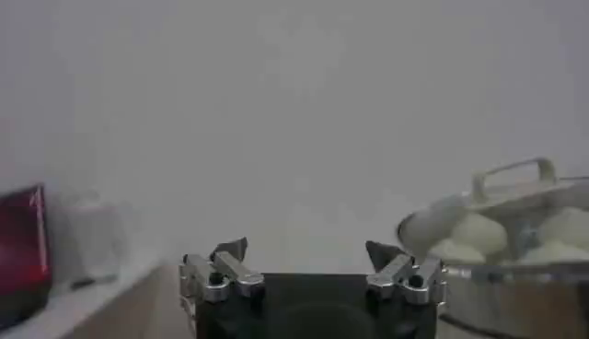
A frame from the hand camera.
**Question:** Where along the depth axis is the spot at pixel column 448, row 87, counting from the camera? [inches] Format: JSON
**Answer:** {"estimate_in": 26.0}

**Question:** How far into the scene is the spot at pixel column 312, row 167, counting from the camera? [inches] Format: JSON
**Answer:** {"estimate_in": 28.2}

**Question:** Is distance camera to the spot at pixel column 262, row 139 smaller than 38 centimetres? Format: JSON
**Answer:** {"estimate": false}

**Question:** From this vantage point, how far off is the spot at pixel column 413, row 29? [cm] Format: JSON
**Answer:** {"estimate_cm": 65.3}

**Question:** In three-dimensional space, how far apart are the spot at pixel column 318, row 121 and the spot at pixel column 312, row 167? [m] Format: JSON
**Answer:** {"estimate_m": 0.108}

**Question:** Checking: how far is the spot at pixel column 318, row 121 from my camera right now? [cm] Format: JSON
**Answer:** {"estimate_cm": 70.4}

